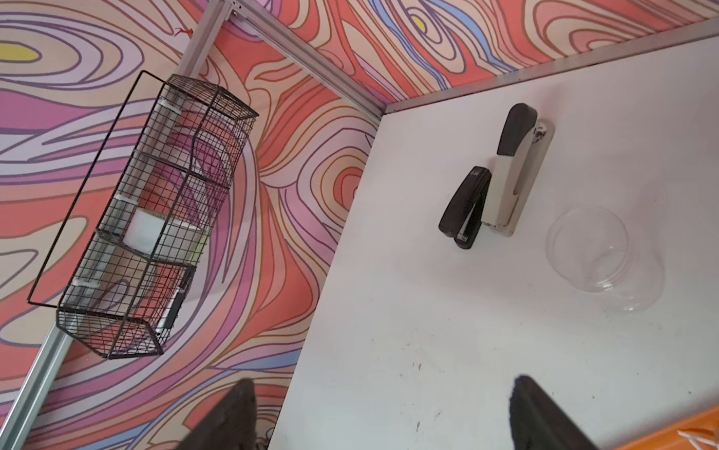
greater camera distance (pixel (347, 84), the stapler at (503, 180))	pixel (347, 84)
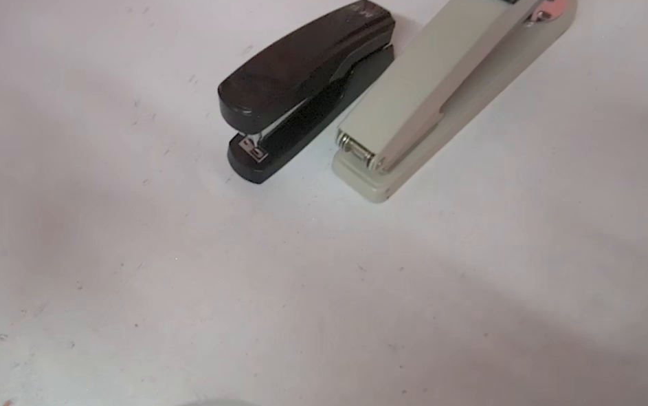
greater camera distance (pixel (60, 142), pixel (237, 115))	pixel (60, 142)
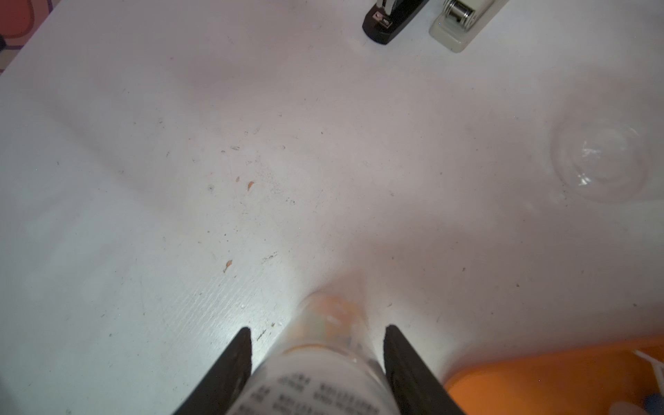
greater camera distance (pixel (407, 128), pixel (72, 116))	pixel (72, 116)
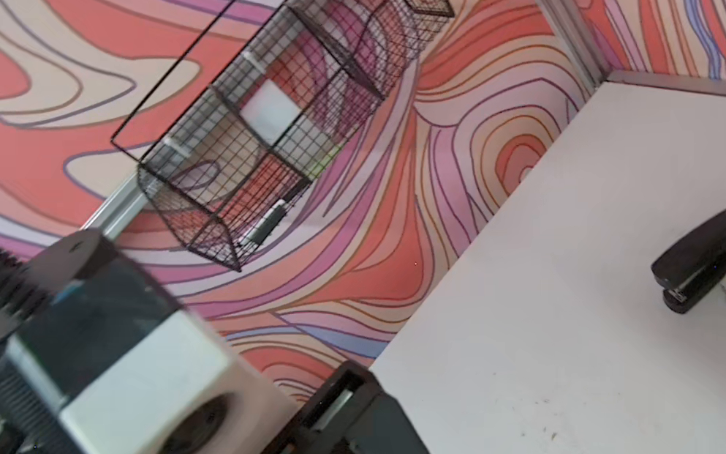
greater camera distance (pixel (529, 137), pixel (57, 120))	pixel (529, 137)
